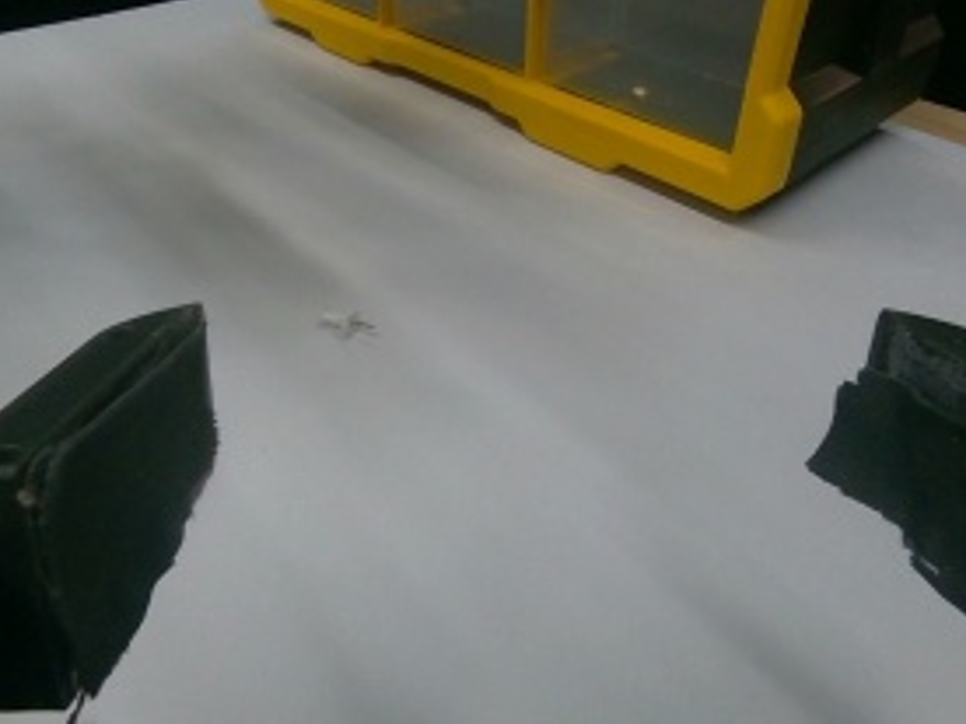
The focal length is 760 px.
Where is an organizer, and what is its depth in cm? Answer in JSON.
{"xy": [687, 29], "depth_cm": 30.2}
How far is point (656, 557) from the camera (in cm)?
19.1
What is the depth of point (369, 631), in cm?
17.8
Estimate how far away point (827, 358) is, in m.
0.249
